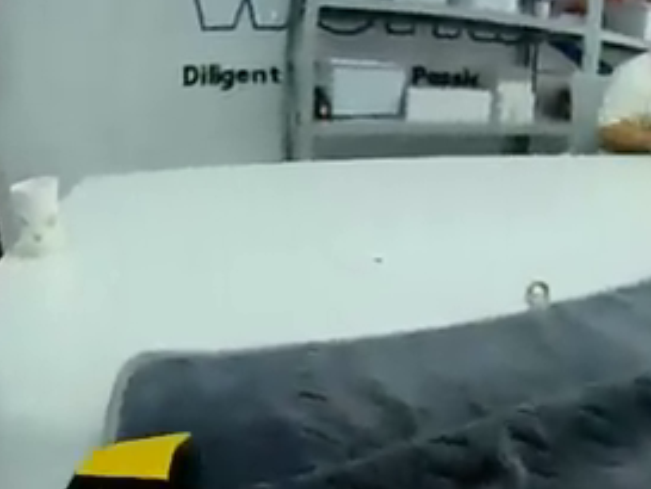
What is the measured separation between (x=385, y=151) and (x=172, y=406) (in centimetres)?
265.7

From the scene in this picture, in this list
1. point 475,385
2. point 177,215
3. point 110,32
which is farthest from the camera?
point 110,32

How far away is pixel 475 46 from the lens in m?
2.808

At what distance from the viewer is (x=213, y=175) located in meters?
1.005

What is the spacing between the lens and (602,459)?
0.754ft

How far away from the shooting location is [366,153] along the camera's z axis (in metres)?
2.821

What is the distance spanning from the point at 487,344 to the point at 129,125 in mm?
2535

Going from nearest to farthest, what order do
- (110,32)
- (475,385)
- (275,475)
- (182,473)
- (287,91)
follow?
(182,473) < (275,475) < (475,385) < (110,32) < (287,91)

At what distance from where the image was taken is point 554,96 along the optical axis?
2.886 meters

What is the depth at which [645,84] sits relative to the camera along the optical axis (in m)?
1.353

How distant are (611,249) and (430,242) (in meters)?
0.233

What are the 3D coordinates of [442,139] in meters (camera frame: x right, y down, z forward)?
(0.680, -0.624, 2.898)

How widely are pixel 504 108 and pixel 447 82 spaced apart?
0.434 m

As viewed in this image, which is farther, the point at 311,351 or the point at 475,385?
the point at 311,351

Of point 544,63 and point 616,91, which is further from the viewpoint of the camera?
point 544,63

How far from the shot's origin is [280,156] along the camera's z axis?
2765 mm

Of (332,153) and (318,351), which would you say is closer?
(318,351)

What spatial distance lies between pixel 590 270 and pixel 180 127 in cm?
243.9

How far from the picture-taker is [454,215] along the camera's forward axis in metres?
0.706

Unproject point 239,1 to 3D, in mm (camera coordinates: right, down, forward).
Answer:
(-529, -1250, 2459)

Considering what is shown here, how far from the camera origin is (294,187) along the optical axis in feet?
2.909

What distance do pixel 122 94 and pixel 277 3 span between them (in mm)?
946

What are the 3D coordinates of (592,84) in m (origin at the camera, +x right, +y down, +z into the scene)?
(1.013, -0.634, 1.699)
